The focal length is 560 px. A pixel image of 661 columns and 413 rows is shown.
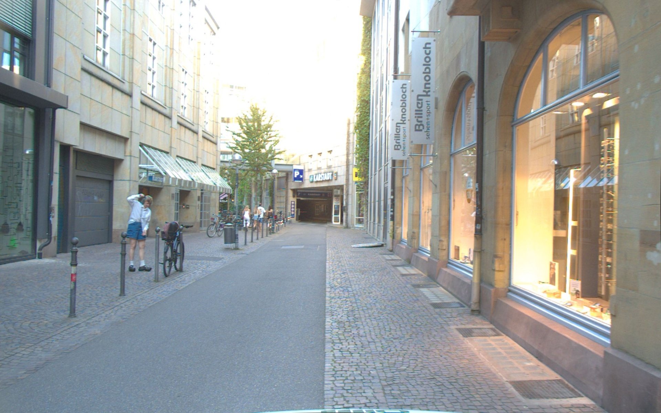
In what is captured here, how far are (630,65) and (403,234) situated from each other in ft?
49.2

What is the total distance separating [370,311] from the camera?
8.18 meters

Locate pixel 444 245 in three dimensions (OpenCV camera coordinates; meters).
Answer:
(2.19, 0.82, 11.26)

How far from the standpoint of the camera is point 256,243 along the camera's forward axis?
2487 centimetres

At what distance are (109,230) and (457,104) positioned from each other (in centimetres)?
1546

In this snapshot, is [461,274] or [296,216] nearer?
[461,274]

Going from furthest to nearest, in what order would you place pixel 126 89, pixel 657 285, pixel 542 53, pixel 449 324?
pixel 126 89 > pixel 449 324 > pixel 542 53 > pixel 657 285

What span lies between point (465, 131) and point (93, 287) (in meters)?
7.45

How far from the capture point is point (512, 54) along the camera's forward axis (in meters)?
6.99

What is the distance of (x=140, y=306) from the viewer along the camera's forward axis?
353 inches

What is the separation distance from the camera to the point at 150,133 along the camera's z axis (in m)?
23.6

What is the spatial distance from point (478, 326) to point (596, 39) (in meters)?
3.58

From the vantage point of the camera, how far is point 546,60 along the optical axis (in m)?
7.32

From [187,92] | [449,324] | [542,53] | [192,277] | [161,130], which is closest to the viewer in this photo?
[542,53]

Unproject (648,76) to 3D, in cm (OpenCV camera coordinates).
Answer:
(220, -85, 392)

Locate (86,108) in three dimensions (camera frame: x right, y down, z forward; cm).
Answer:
(-785, -283, 1753)

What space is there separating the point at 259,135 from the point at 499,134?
3322cm

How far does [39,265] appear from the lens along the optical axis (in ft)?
44.4

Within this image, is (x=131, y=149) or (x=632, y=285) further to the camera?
(x=131, y=149)

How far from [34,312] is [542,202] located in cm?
732

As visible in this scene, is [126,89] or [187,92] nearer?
[126,89]

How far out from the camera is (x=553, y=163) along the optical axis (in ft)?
24.3

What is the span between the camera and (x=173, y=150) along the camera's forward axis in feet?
87.4
